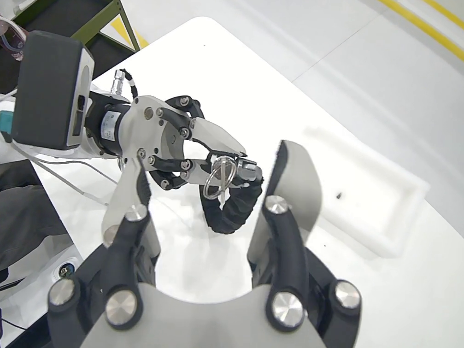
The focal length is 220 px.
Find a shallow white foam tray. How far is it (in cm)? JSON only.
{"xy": [381, 196], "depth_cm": 41.7}
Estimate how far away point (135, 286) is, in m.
0.06
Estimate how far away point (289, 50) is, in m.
1.38
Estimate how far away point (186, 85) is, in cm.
54.7
